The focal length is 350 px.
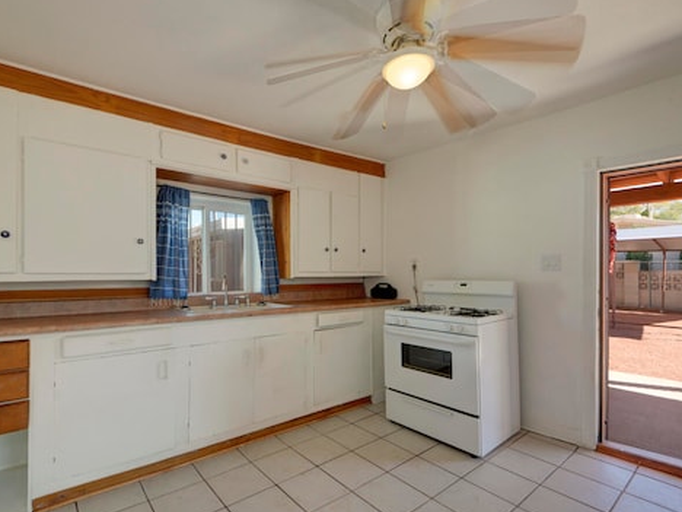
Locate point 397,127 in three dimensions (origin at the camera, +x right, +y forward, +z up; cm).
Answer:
(43, 296, 103)

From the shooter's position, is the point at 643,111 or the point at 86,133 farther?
the point at 643,111

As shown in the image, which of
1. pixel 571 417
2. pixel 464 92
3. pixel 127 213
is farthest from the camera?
pixel 571 417

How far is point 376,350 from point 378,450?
1.03 meters

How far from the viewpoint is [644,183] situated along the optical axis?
372 cm

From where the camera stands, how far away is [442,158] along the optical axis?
138 inches

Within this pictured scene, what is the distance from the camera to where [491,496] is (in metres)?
2.00

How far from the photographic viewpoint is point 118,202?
224cm

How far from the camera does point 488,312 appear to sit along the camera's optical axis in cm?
287

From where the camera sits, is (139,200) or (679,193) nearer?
(139,200)

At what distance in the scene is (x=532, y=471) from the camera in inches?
89.8

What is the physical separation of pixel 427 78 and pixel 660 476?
8.93 feet

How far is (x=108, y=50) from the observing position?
1.84 m

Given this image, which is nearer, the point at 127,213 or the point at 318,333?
the point at 127,213

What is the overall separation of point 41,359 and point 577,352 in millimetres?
3416

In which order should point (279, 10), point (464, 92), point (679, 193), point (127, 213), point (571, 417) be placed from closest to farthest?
1. point (279, 10)
2. point (464, 92)
3. point (127, 213)
4. point (571, 417)
5. point (679, 193)

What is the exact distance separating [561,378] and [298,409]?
6.57 ft

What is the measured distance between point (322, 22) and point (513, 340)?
2.53m

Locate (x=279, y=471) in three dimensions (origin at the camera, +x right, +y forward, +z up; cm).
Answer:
(-40, 216, -137)

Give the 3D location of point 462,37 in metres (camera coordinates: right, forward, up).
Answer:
(0.49, 1.55, 0.89)

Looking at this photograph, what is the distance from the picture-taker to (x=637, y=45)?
2.06 m

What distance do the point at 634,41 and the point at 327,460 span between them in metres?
2.96

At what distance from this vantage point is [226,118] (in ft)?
8.97
